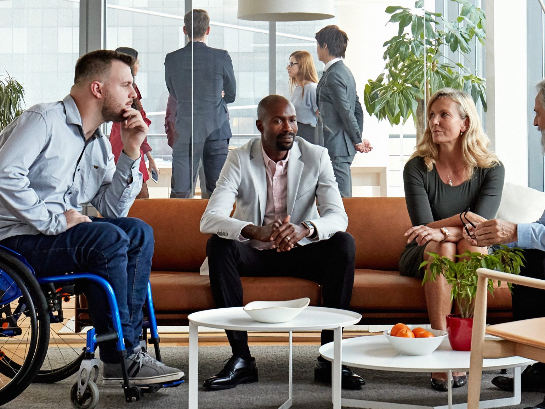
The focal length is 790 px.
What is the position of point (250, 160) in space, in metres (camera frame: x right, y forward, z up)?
(-0.10, 3.52, 0.20)

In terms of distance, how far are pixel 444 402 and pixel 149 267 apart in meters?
1.20

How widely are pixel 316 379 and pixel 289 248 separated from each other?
0.55 meters

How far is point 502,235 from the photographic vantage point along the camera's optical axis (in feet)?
9.74

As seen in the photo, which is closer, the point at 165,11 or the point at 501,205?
the point at 501,205

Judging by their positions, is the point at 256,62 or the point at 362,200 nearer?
the point at 362,200

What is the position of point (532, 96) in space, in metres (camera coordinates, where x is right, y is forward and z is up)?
(1.82, 5.39, 0.76)

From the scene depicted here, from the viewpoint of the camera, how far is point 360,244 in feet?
12.2

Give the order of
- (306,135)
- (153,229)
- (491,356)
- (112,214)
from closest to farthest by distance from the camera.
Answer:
(491,356)
(112,214)
(153,229)
(306,135)

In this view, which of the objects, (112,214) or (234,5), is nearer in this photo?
(112,214)

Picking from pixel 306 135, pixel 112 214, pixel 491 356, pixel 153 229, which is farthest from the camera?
pixel 306 135

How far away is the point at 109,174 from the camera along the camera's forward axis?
10.3ft

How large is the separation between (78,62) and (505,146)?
3197mm

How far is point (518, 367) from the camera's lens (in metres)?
2.64

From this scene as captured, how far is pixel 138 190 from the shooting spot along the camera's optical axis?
3199mm

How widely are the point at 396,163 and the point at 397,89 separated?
44cm

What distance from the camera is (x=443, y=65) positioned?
4765mm

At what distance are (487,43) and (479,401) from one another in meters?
3.16

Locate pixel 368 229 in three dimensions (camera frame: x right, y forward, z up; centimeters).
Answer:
(46, 374, -12)

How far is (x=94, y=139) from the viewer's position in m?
3.10

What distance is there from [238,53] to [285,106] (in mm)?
1346

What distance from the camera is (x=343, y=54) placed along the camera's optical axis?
15.2 ft

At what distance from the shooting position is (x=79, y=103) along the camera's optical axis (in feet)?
9.90
